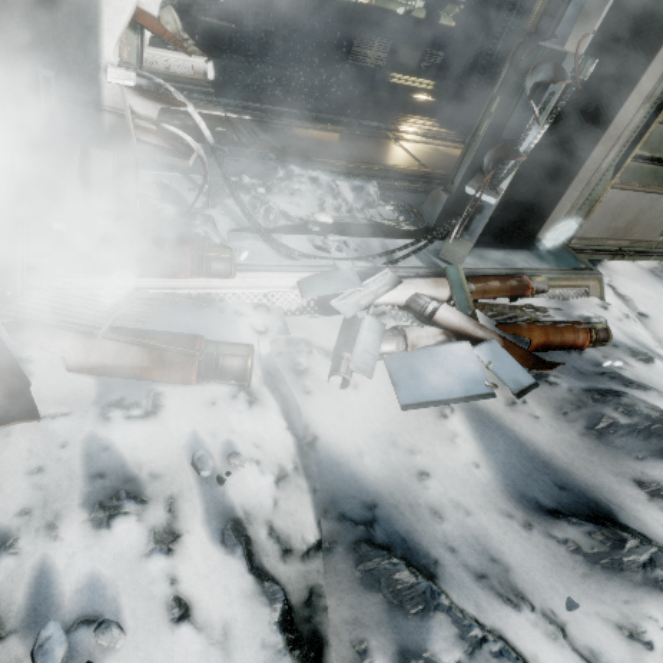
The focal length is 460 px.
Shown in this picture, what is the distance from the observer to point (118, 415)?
257 cm

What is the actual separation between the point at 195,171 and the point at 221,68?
4549 millimetres

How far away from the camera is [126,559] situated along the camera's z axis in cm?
199

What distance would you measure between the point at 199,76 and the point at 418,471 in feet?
28.7

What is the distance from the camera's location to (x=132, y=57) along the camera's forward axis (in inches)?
120

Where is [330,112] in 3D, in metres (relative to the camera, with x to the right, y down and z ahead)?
(-0.07, -4.70, 9.68)

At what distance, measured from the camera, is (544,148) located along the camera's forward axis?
5187mm

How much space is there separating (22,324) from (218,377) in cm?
127

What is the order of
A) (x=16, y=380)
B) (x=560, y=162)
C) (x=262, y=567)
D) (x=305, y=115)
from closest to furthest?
(x=262, y=567)
(x=16, y=380)
(x=560, y=162)
(x=305, y=115)

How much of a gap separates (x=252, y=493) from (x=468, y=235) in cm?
392

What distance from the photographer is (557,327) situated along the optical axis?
15.0 ft

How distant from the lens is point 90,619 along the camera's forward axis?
1.79 metres

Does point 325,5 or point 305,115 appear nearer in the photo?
point 305,115

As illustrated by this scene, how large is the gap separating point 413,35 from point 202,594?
13.6m

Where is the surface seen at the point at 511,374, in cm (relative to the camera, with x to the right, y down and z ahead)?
(146, 35, 396)

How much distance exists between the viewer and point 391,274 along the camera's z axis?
14.3ft

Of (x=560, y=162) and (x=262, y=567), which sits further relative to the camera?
(x=560, y=162)

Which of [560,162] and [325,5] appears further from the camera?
[325,5]

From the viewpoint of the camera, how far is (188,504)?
2337mm

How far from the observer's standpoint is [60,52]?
2.57 m

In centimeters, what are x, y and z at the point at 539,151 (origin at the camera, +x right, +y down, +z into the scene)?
(224, -199, 519)

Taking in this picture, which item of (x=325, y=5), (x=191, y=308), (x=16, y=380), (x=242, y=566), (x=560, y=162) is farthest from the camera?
(x=325, y=5)

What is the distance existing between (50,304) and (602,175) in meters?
6.18
